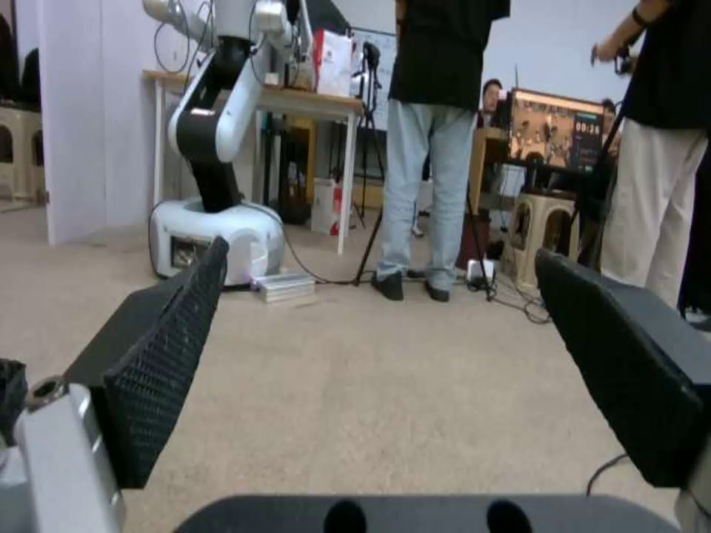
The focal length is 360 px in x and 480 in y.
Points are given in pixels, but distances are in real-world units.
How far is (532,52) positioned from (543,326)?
3.323 meters

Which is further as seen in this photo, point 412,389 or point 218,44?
point 218,44

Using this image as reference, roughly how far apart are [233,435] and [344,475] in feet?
0.767

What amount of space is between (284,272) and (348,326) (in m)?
0.522

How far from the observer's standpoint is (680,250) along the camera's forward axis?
141.6cm

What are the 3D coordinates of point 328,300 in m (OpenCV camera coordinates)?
(-0.118, 0.099, 1.459)

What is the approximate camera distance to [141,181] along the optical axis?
6.897 feet

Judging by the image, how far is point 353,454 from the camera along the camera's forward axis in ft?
2.362

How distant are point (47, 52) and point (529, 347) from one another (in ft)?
7.118

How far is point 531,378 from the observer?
3.541 feet

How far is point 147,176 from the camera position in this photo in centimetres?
213.7

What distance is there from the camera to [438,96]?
4.537 ft

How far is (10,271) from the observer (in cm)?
131.4

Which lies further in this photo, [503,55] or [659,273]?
[503,55]

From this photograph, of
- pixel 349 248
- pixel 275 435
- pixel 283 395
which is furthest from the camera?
pixel 349 248

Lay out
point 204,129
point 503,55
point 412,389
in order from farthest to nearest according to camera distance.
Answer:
point 503,55
point 204,129
point 412,389

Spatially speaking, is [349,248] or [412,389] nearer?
[412,389]

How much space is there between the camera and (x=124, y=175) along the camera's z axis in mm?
1992

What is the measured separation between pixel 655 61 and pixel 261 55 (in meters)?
1.486

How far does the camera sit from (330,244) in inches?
89.98

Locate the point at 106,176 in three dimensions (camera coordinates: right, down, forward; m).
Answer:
(-1.326, -0.362, 1.878)

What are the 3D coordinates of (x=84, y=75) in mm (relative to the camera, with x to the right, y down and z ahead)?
(-1302, -691, 1694)

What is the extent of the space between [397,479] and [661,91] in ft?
4.499
